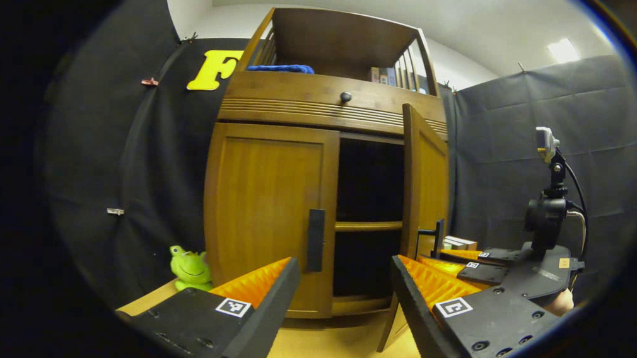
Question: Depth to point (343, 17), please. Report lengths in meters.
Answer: 0.536 meters

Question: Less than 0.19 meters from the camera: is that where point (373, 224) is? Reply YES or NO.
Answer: NO

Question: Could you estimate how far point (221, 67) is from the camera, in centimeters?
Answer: 84.6 centimeters

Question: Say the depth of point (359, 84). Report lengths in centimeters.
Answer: 44.5 centimeters

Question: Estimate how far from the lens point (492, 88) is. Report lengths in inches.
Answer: 32.9 inches

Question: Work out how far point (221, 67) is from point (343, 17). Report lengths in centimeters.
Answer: 69.7 centimeters

